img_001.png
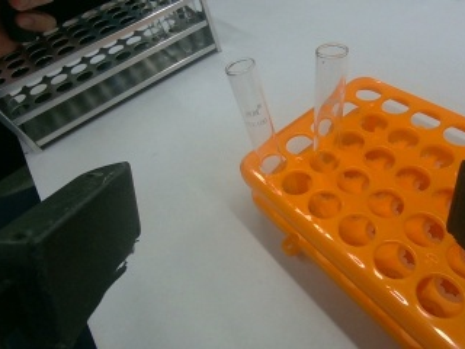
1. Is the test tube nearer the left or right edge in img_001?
right
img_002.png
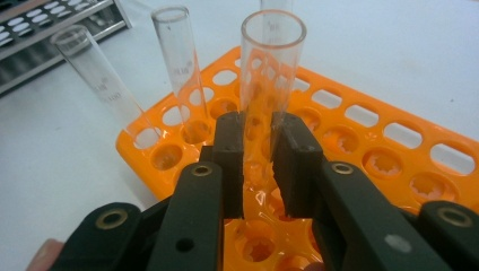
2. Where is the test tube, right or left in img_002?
left
